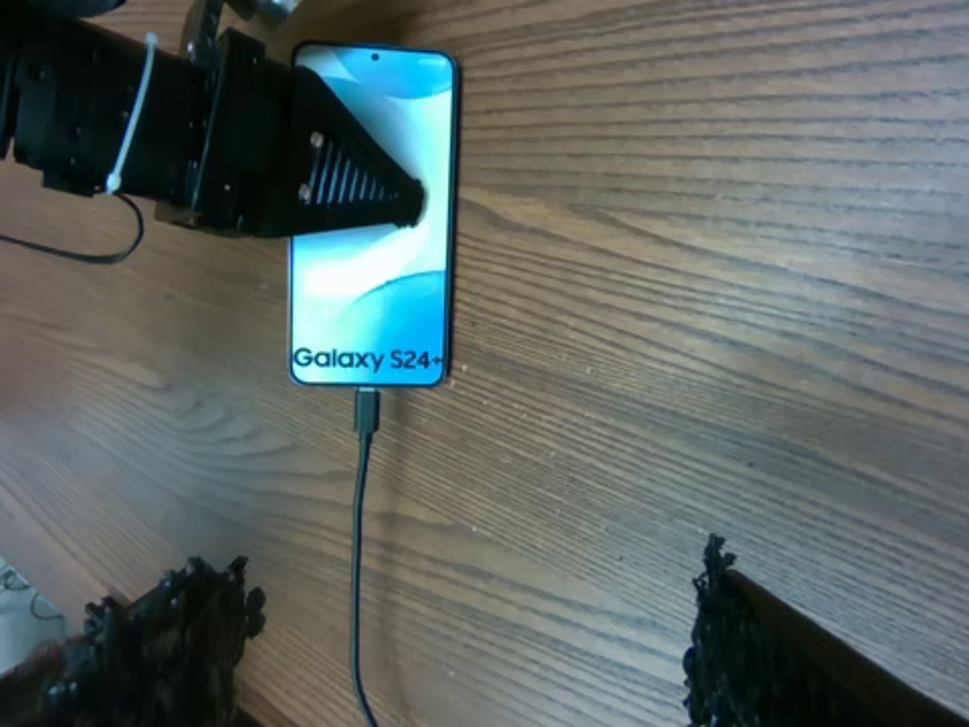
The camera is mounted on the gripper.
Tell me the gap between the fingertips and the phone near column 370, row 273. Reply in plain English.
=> The phone near column 370, row 273 lies roughly 24.0cm from the fingertips.
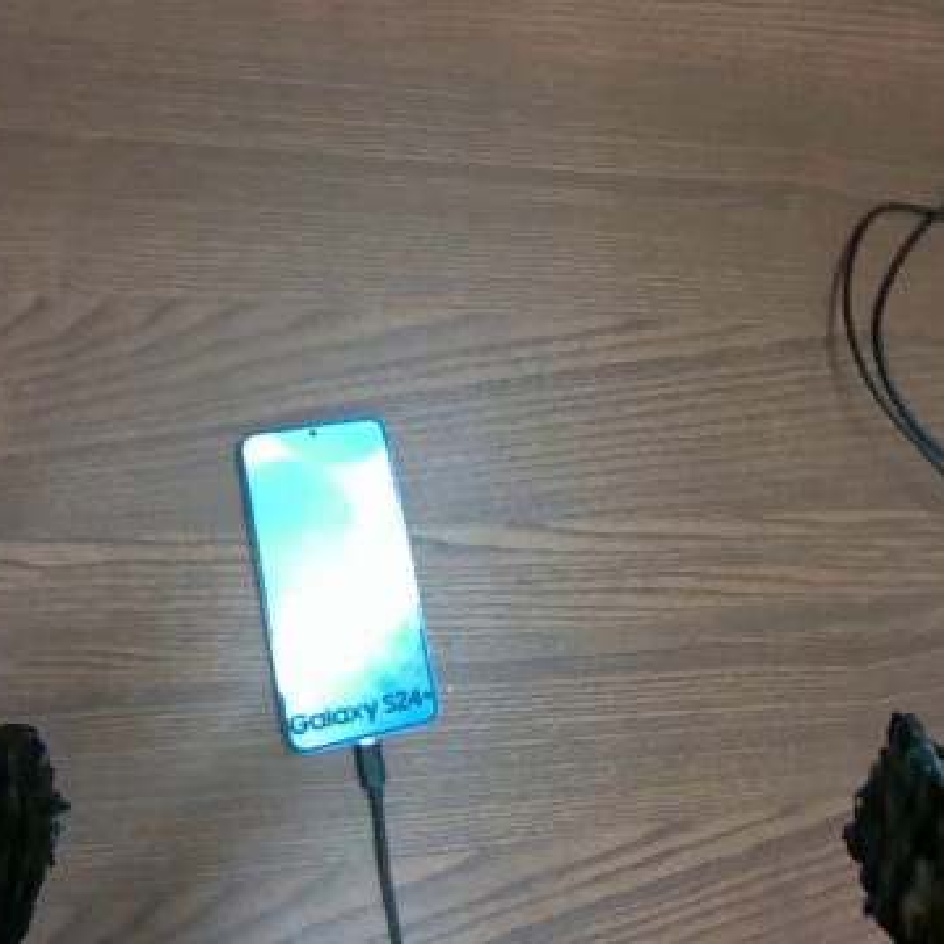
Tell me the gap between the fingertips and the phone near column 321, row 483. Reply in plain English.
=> The phone near column 321, row 483 lies roughly 34.3cm from the fingertips.
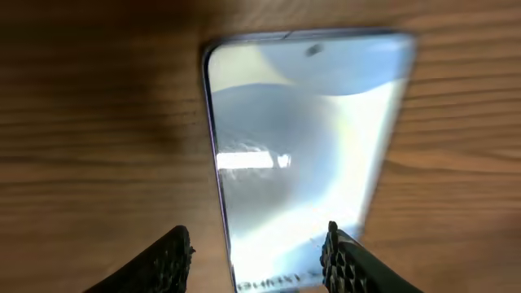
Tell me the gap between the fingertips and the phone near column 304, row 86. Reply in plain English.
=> The phone near column 304, row 86 lies roughly 5.8cm from the fingertips.
